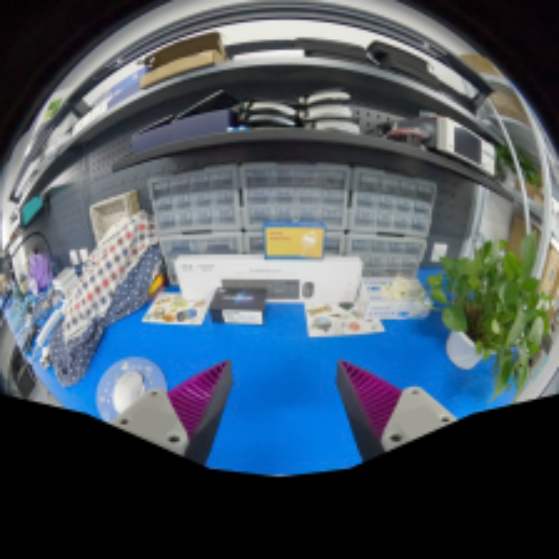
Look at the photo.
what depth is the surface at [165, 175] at 49.8 cm
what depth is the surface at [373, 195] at 52.1 cm
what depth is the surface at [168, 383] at 39.4 cm
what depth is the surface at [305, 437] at 30.6 cm
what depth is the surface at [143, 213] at 63.3 cm
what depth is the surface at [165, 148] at 34.1 cm
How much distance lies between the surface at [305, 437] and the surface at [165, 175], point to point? 69.9 cm
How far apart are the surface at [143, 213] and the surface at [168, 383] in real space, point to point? 56.9 cm
